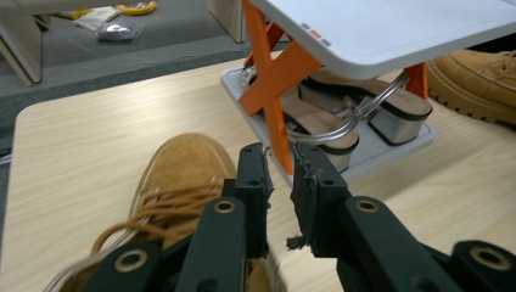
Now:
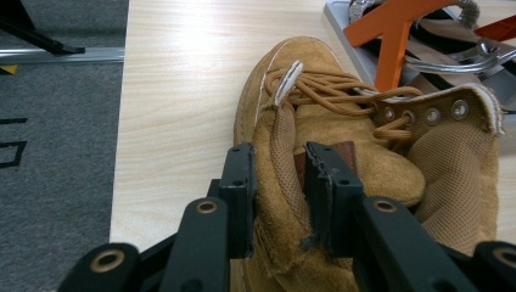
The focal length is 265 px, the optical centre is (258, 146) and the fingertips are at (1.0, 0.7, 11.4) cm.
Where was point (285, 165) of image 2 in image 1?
out of view
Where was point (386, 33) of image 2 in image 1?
[265, 107]
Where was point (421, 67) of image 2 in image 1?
[298, 140]
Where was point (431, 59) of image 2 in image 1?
[312, 121]
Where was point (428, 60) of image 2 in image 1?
[309, 123]
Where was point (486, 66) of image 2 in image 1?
[349, 128]
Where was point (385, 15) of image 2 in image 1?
[260, 91]
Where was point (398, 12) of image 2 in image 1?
[268, 90]
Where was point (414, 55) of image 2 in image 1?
[295, 120]
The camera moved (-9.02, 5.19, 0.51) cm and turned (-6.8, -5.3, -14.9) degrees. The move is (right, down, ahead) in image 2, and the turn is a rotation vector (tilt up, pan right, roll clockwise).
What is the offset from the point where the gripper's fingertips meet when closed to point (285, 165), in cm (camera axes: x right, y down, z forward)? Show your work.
In image 1: out of view, so can't triangulate
Estimated depth: about 11.6 cm
Right of the camera = (x - centre x) * depth / focal length = (285 - 258) * 11.6 / 265 = 1.2 cm
Down from the camera = (y - centre y) * depth / focal length = (165 - 146) * 11.6 / 265 = 0.8 cm
From the fingertips = (right, down, depth) - fingertips = (1.2, 0.8, 11.6) - (1.0, 0.7, 11.4) = (0.2, 0.1, 0.2) cm
Between the fingers? yes
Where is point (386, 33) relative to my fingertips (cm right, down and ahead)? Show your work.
In image 1: (265, 107)
Lens distortion: small
With the camera's turn undone = (265, 107) rotated by (6.8, 5.3, 14.9) degrees = (304, 80)
Parallax in x = 304 - 386 = -82 px
Pixels from centre = 304 - 258 = 46 px
Depth = (focal length * move right - pixels from centre * move ahead) / parallax = (265 * (-9.02) - 46 * 0.51) / (-82) = (-2390.3 - 23.46) / (-82) = -2413.76 / (-82) = 29.4 cm
Right of the camera: about 14.4 cm
Down from the camera: about -12.6 cm
From the fingertips = (right, down, depth) - fingertips = (14.4, -12.6, 29.4) - (1.0, 0.7, 11.4) = (13.4, -13.3, 18.0) cm
Between the fingers? no
